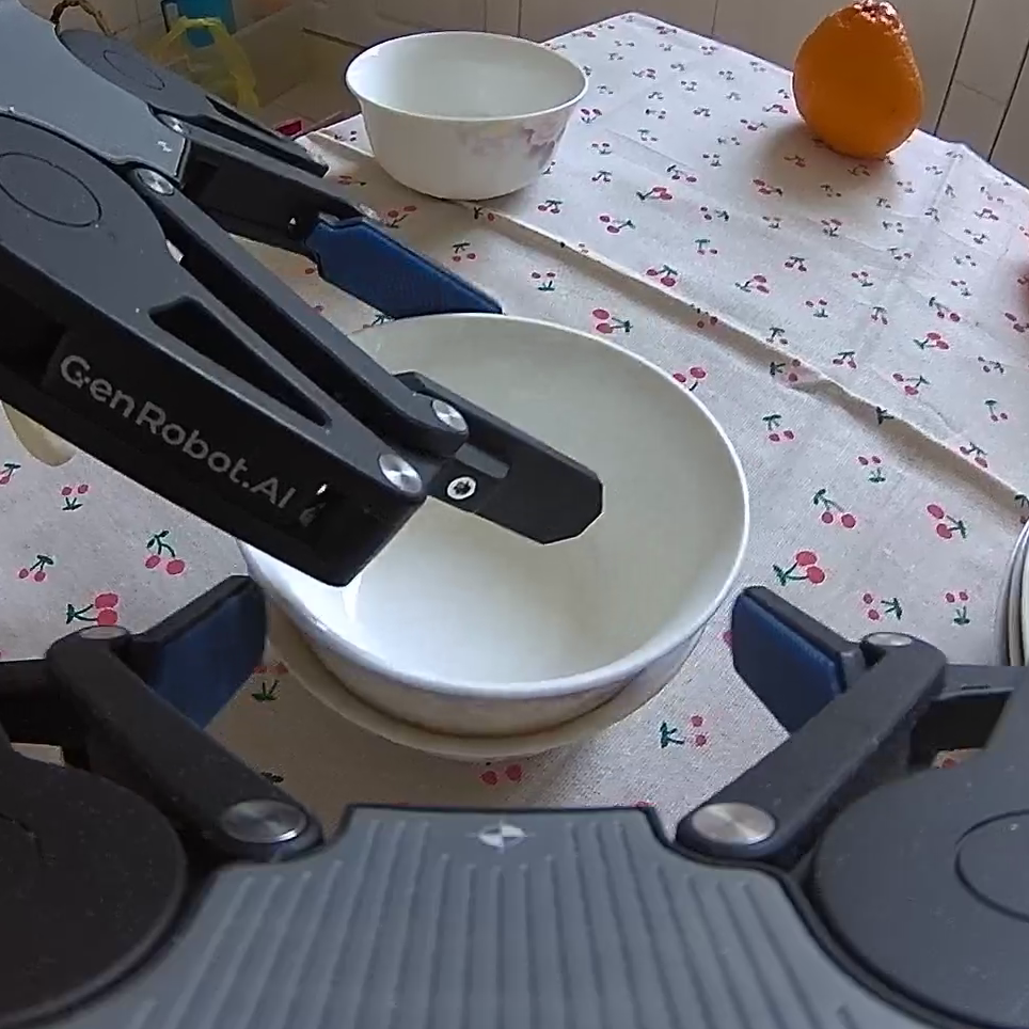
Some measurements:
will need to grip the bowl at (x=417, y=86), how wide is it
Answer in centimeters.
Around 9.0 centimeters across.
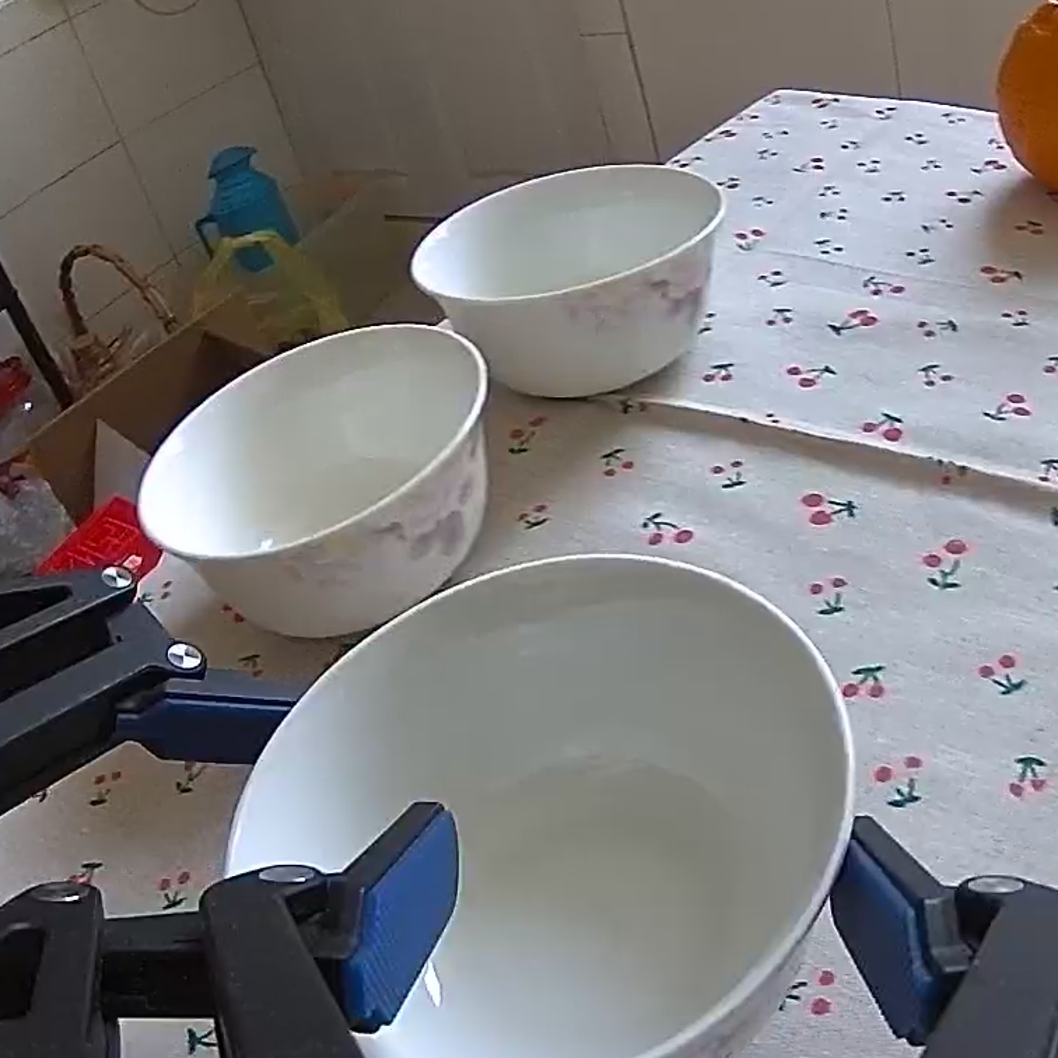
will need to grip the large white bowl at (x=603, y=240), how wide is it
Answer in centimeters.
Around 8.9 centimeters across.
